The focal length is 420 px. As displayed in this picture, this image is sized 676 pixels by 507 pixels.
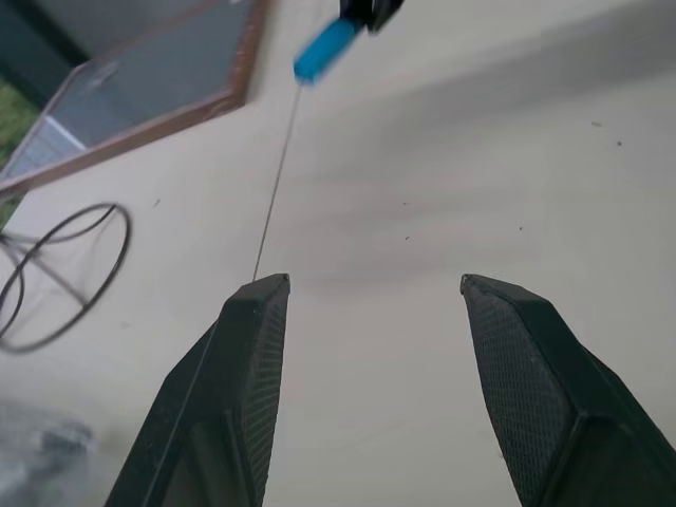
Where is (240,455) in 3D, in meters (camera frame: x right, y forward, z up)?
(-0.015, 0.063, -0.031)

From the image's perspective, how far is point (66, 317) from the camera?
32.2 centimetres

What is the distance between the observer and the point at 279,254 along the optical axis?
0.875ft

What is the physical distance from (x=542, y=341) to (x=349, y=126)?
267mm

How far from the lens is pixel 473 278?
101mm

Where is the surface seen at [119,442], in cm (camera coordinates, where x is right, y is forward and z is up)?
(-12.4, 23.1, -10.5)

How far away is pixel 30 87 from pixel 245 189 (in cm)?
84.1

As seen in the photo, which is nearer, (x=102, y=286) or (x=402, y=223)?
(x=402, y=223)

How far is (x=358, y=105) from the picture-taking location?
1.048 ft

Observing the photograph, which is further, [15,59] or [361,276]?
[15,59]

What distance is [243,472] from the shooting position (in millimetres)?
65

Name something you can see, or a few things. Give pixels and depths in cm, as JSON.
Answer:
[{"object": "cap", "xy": [324, 50], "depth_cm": 18.8}]

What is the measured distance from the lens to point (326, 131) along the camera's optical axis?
0.318m

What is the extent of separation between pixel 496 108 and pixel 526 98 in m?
0.018

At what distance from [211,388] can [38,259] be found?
0.421 meters

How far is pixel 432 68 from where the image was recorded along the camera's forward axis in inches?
12.10

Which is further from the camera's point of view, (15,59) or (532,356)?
(15,59)

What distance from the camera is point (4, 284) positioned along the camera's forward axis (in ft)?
1.271
